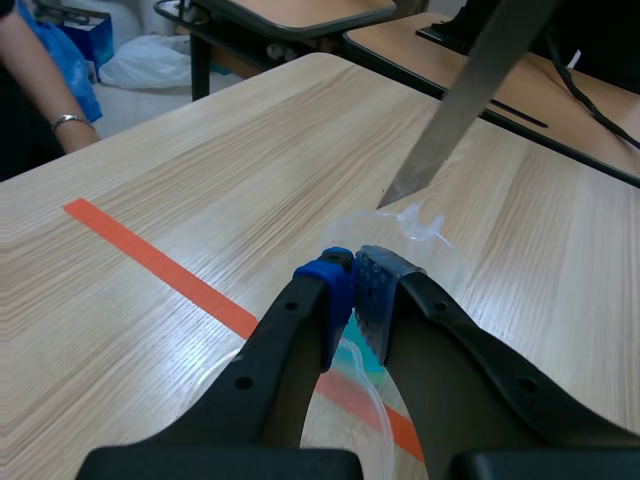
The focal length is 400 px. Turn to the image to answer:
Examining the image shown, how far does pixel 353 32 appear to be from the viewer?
82.3 centimetres

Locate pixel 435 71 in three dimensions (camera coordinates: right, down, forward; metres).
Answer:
(0.218, -0.343, 0.758)

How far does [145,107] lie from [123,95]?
0.526 feet

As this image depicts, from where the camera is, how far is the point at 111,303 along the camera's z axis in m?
0.297

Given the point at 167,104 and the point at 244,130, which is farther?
the point at 167,104

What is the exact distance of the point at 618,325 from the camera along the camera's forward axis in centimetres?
38.0

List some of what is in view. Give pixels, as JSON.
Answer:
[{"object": "sheet", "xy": [471, 95]}]

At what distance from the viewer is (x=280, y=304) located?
91 mm

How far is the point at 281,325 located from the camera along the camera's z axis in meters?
0.083

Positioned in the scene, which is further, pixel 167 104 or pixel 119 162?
pixel 167 104

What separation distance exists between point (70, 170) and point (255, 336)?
1.315ft

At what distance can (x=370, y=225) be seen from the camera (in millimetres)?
296

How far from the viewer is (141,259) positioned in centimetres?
32.9

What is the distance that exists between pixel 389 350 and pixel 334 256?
0.032 metres

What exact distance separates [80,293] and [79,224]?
0.078m

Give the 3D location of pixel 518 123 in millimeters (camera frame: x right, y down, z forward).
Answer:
(329, -210, 656)

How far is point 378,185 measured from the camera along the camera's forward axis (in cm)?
46.5

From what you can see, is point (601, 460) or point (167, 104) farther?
point (167, 104)
